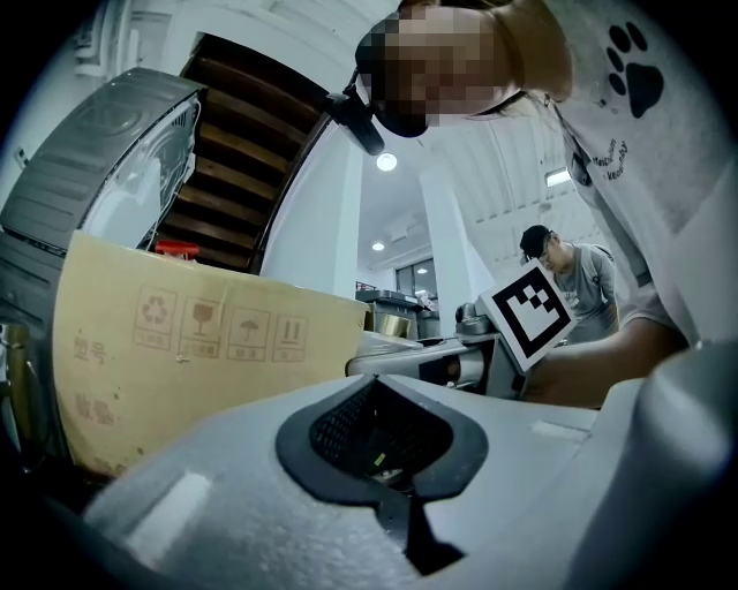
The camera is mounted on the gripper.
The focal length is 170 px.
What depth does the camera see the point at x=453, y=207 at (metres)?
Approximately 1.21 m
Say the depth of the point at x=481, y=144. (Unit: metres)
Approximately 1.28 m
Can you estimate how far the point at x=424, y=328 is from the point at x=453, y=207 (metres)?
Approximately 1.02 m
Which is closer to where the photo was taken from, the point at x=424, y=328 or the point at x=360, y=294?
The point at x=360, y=294
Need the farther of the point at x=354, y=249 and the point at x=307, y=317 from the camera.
The point at x=354, y=249
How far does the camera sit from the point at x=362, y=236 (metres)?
Approximately 6.33 m
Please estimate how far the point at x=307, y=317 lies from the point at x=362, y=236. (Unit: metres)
Approximately 6.43 m
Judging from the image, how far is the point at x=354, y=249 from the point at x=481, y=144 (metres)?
Approximately 1.91 m
